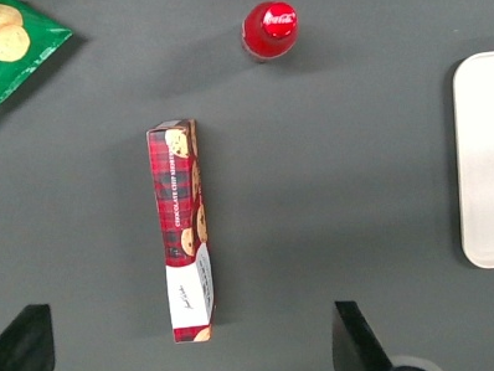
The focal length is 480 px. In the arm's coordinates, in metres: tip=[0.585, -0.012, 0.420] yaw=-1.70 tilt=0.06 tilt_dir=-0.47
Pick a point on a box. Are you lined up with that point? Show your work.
Box: pixel (173, 140)
Spot straight below the gripper: (206, 154)
Offset right in the picture ~ -0.030 m
Offset up in the picture ~ 0.027 m
Picture right, in the arm's axes = (cos(yaw), sin(yaw)) = (cos(-1.70), sin(-1.70)) = (-0.129, -0.992)
Picture up, in the arm's axes = (-sin(yaw), cos(yaw)) = (0.992, -0.129)
Move = offset right * picture right + offset up * picture up = -0.030 * (-0.129, -0.992) + 0.027 * (0.992, -0.129) = (0.031, 0.026) m
Target = tip + move = (0.585, -0.012) + (0.031, 0.026) = (0.616, 0.014) m
Distance to move = sqrt(0.031**2 + 0.026**2) = 0.040 m
Lined up (within 0.02 m)? 0.040 >= 0.02, so no
